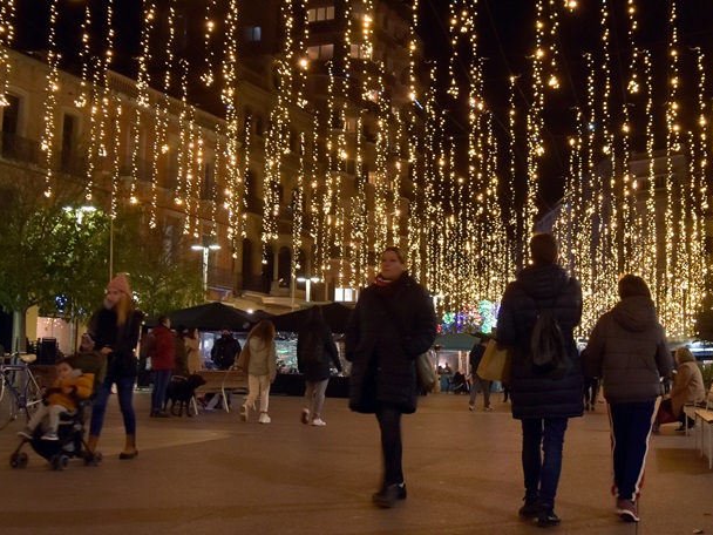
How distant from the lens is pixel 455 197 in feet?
209

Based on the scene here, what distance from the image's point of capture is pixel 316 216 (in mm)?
52634

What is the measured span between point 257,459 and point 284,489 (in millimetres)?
2282

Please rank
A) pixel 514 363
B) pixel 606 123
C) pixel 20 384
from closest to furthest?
pixel 514 363 → pixel 20 384 → pixel 606 123

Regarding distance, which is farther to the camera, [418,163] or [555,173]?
[418,163]

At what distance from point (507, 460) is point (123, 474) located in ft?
12.5

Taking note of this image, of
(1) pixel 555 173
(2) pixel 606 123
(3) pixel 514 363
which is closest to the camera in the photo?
(3) pixel 514 363

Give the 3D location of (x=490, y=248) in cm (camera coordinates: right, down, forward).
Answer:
(802, -116, 6543)

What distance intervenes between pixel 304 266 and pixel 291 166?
5.03m

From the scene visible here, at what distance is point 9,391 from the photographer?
13504 mm

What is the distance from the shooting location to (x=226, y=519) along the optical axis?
6310mm

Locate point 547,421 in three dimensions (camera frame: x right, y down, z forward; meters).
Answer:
(1.15, 0.93, 6.63)

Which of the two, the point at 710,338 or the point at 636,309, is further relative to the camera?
the point at 710,338

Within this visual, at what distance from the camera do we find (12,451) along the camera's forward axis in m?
10.4

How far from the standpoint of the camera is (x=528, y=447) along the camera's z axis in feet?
22.3

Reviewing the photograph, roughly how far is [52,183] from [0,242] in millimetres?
3748

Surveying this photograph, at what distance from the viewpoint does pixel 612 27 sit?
19.7 meters

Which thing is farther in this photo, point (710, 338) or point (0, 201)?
point (710, 338)

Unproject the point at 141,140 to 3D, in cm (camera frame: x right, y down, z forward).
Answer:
(-806, -476, 4080)

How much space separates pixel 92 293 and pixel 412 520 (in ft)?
83.8

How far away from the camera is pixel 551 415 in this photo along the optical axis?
6.56 metres

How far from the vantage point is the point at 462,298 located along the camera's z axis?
2563 inches

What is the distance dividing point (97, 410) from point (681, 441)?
25.8 ft
